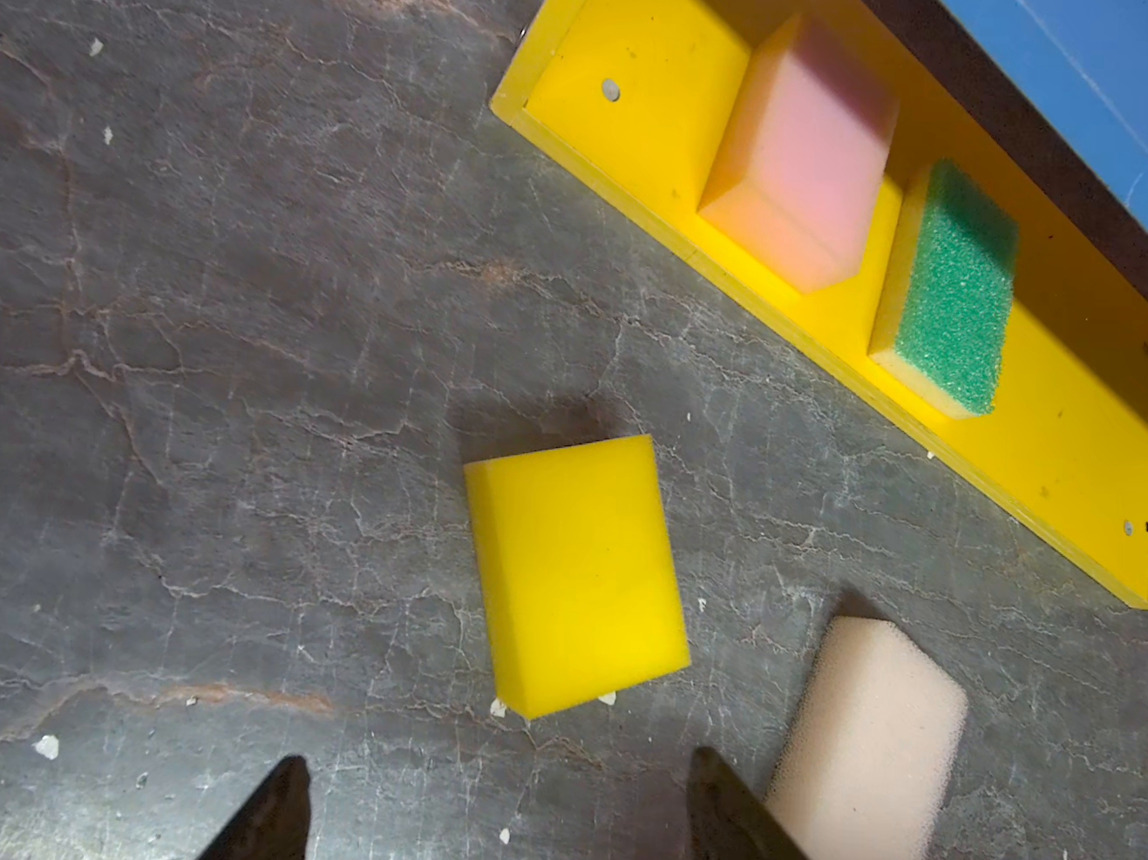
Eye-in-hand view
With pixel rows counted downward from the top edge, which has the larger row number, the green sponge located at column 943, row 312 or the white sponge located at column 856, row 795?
the white sponge
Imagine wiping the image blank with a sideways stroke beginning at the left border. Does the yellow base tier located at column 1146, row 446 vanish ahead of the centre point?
no
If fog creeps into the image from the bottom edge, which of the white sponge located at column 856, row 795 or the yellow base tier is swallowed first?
the white sponge
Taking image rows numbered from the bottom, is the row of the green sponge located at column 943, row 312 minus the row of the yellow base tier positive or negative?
positive
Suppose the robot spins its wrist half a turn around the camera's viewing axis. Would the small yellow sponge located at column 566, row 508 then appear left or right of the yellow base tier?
right
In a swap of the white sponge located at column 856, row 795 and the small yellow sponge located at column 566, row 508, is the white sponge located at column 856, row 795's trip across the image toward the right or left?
left
